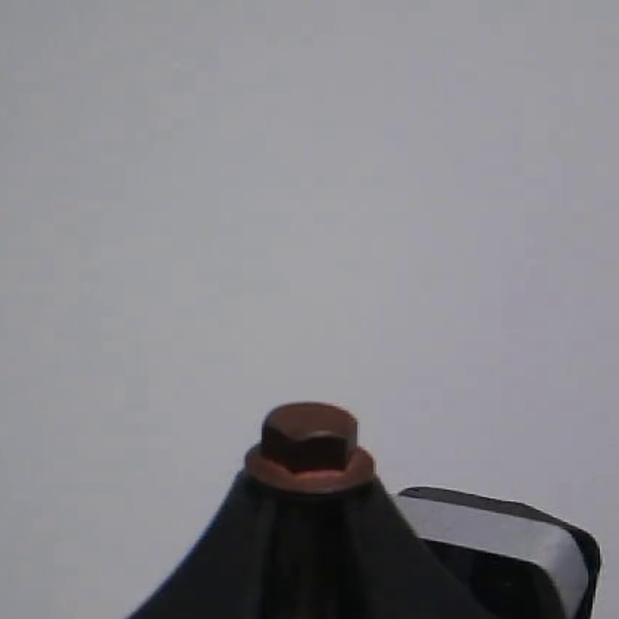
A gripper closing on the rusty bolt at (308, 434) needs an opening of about 14 millimetres.
